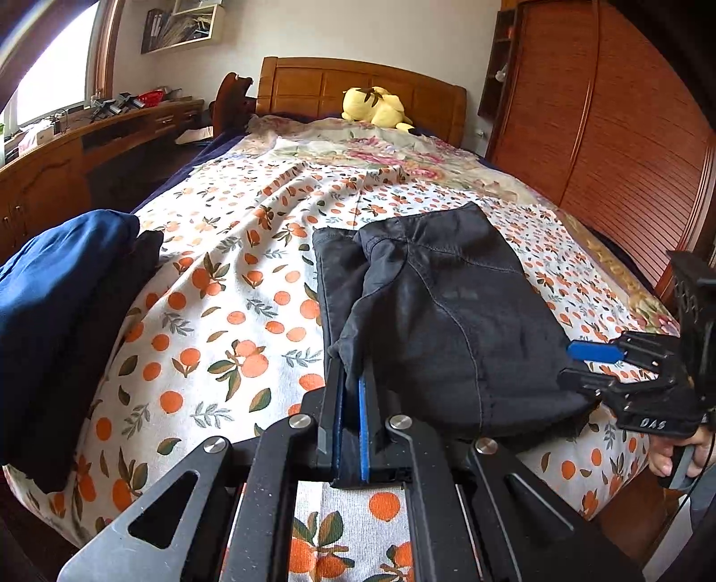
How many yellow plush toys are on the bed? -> There is one yellow plush toy on the bed.
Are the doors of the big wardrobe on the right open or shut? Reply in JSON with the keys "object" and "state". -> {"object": "wardrobe doors", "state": "shut"}
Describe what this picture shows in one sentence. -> A gripper reaches over a bed with a patterned sheet and takes hold of a dark garment, while a second gripper held by a hand comes in from the right of a bedroom with wooden furniture.
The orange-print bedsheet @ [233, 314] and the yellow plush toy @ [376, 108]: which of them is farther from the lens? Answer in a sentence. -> The yellow plush toy is more distant.
